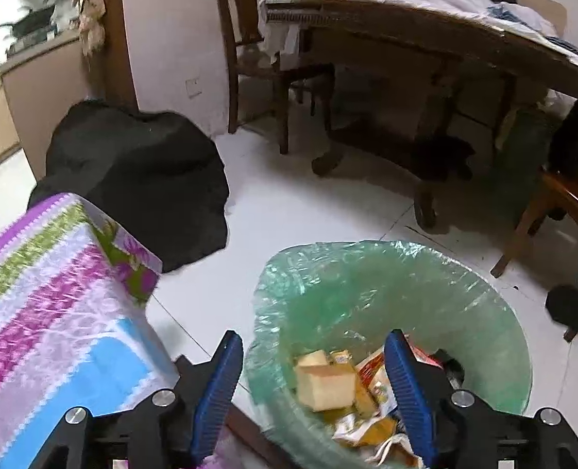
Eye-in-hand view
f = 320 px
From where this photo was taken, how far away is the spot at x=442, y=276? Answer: about 31.3 cm
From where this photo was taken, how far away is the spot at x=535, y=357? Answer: about 66.8 cm
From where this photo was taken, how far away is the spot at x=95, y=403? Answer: about 18.4 cm
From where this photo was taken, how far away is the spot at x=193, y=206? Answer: about 110.3 cm
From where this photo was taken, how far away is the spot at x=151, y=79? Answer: about 122.2 cm
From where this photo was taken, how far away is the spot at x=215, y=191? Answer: about 120.5 cm
